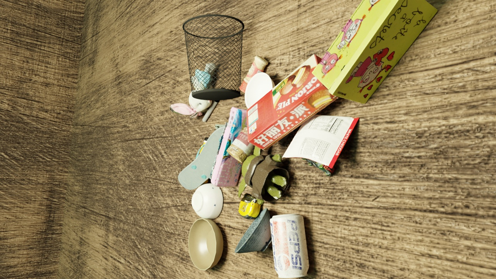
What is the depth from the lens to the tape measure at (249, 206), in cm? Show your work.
Edges: (255, 198), (243, 217)
Physical size parallel to the image plane ≈ 6.1 cm
Apparent size = √((255 - 243)² + (217 - 198)²) = 22 px
Focal length ≈ 360 px
Depth = focal length × physical size / apparent size = 360 × 6.1 / 22 = 99.8 cm
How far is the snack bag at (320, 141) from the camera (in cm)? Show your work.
Edges: (283, 157), (358, 118)
Physical size parallel to the image plane ≈ 18.9 cm
Apparent size = √((358 - 283)² + (157 - 118)²) = 85 px
Depth = focal length × physical size / apparent size = 360 × 18.9 / 85 = 80.0 cm
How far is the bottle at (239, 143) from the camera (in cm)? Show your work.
Edges: (246, 127), (228, 152)
Physical size parallel to the image plane ≈ 8.5 cm
Apparent size = √((246 - 228)² + (152 - 127)²) = 31 px
Depth = focal length × physical size / apparent size = 360 × 8.5 / 31 = 98.7 cm
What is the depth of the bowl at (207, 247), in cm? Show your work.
Edges: (205, 218), (205, 270)
Physical size parallel to the image plane ≈ 15.9 cm
Apparent size = 270 - 218 = 52 px
Depth = focal length × physical size / apparent size = 360 × 15.9 / 52 = 110.1 cm
